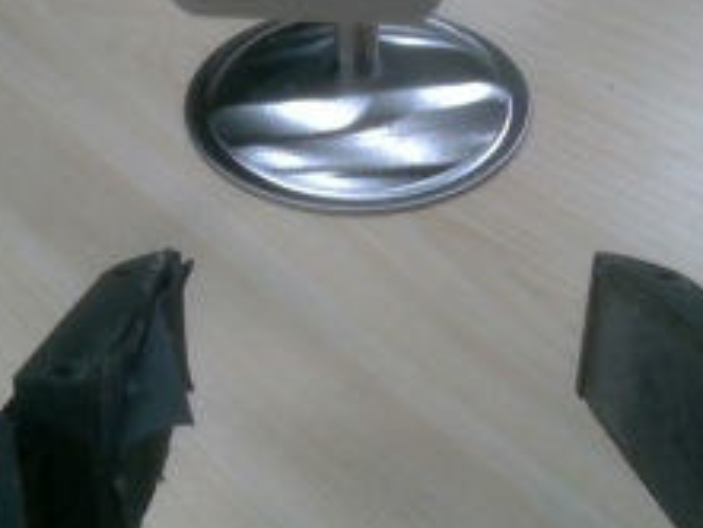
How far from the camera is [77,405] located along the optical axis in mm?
66

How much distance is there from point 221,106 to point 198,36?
70 mm

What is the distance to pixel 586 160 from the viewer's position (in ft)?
0.90

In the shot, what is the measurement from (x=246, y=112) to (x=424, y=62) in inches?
3.26

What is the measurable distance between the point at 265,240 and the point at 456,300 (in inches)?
2.77

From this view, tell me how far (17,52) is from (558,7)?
0.891 feet

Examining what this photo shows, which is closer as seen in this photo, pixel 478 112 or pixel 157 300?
pixel 157 300

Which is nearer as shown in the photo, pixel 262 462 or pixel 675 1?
pixel 262 462

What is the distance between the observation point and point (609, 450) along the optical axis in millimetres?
195

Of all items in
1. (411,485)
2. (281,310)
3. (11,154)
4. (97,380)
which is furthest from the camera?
(11,154)

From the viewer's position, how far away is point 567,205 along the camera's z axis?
0.26 m

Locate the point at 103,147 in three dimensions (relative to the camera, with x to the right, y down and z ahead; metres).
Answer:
(-0.103, -0.048, 0.282)

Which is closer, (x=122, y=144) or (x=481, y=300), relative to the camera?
(x=481, y=300)

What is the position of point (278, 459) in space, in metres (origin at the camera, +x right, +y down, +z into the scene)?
(-0.020, 0.054, 0.192)

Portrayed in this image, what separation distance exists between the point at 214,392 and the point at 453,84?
169 mm

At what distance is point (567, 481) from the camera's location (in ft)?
0.62

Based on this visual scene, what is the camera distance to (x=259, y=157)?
270 mm

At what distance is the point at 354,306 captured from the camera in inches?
8.92

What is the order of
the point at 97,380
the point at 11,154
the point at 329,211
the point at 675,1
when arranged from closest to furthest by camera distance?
the point at 97,380
the point at 329,211
the point at 11,154
the point at 675,1

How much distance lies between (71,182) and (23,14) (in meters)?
0.15

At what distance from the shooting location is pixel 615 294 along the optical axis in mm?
94

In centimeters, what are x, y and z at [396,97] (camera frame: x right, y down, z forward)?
(1.8, -7.0, 29.1)

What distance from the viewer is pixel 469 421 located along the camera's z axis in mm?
200
